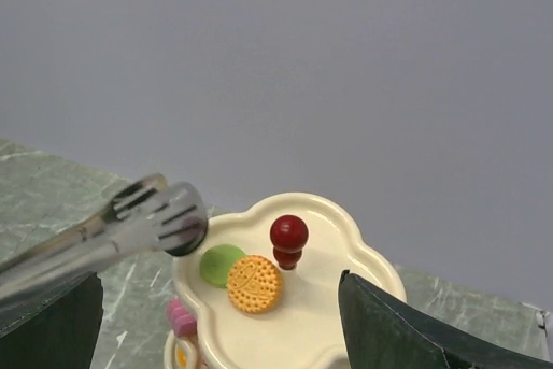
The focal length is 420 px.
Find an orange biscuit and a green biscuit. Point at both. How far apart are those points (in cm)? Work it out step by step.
Orange biscuit: pixel (254, 280), depth: about 35.3 cm
Green biscuit: pixel (218, 259), depth: about 38.6 cm
Offset in the image plane: about 3.4 cm
Depth offset = 38.6 - 35.3 = 3.3 cm
Distance = sqrt(offset in the image plane^2 + depth offset^2) = sqrt(3.4^2 + 3.3^2) = 4.7 cm
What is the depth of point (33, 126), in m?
0.776
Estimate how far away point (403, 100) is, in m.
0.532
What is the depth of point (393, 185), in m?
0.623
